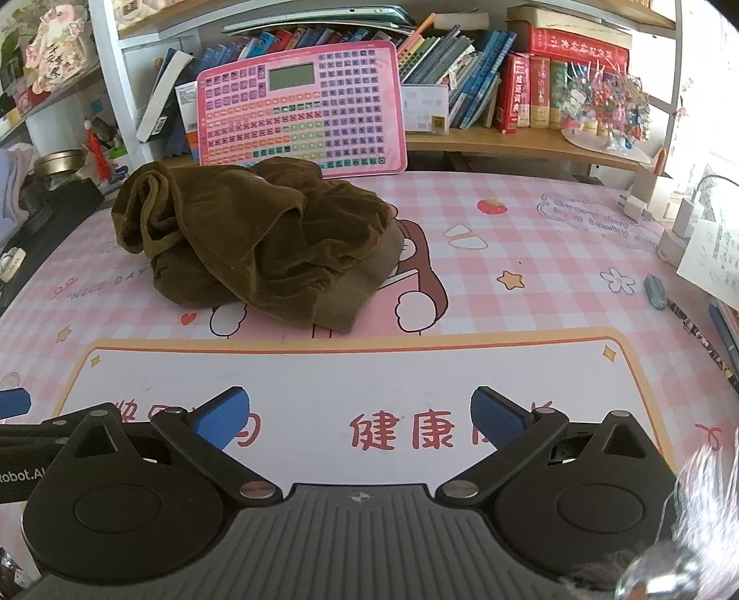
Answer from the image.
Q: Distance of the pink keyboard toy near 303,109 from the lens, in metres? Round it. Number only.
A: 0.44
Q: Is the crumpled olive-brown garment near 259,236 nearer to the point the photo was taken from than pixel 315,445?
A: No.
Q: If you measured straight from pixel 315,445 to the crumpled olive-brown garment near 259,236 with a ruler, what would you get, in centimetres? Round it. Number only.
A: 16
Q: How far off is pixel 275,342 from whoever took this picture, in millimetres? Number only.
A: 263
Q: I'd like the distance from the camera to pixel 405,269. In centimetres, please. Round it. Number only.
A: 31
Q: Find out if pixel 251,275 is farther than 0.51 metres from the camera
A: No.
